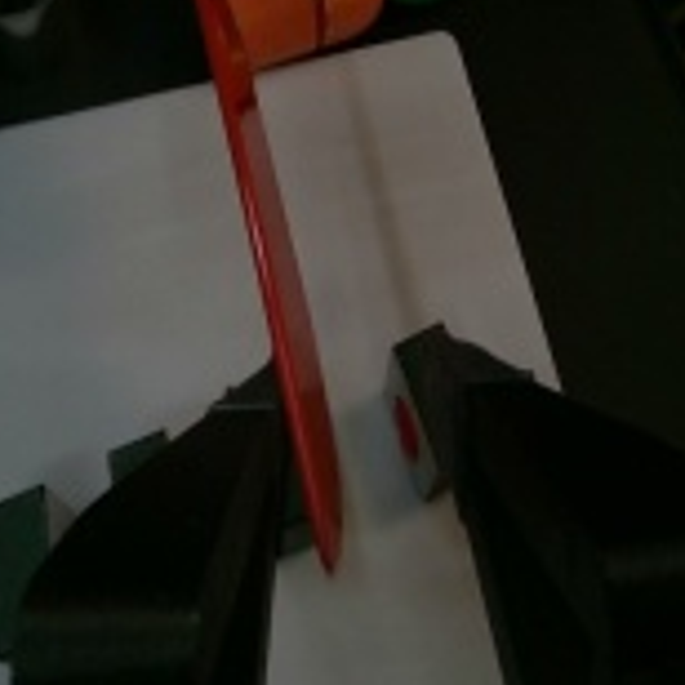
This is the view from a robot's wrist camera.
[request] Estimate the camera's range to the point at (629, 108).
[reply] 281mm
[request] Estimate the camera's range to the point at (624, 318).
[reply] 253mm
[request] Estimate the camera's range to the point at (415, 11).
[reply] 297mm
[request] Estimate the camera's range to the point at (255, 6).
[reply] 260mm
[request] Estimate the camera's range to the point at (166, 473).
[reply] 94mm
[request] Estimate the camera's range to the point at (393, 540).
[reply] 228mm
